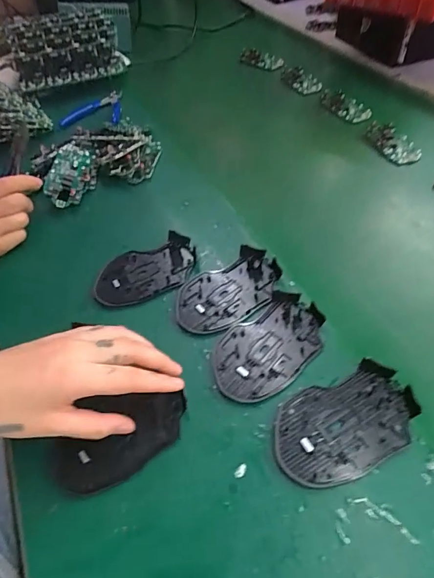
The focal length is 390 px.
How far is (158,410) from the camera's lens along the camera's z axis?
32.5cm

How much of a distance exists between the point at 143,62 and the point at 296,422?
0.83 m

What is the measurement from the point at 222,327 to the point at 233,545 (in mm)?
178

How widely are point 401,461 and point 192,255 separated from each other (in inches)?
10.93

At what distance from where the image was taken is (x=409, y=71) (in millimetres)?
711

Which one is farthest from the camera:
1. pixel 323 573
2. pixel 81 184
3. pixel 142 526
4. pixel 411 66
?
pixel 411 66

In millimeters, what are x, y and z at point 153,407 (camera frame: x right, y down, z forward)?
(-53, 98, 325)

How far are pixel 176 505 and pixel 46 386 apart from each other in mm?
127

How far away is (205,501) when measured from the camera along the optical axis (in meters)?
0.29

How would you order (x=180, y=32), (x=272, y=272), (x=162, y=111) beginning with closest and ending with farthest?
(x=272, y=272) → (x=162, y=111) → (x=180, y=32)

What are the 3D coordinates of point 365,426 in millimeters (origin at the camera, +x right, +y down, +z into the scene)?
(117, 108, 307)

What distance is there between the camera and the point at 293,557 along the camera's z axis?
0.26 m

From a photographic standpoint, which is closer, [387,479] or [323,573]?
[323,573]

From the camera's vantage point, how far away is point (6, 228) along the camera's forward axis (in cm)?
46.1

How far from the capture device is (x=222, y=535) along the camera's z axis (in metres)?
0.27

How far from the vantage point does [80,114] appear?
2.329 feet

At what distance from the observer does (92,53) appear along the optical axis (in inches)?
28.26

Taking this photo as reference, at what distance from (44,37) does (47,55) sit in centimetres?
4.3

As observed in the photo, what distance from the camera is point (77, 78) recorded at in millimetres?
722

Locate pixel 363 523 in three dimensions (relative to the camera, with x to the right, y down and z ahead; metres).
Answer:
(0.102, 0.162, 0.271)

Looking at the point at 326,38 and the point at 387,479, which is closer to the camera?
the point at 387,479

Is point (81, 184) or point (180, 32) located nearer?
point (81, 184)

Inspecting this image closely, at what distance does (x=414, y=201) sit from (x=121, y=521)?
1.530 feet
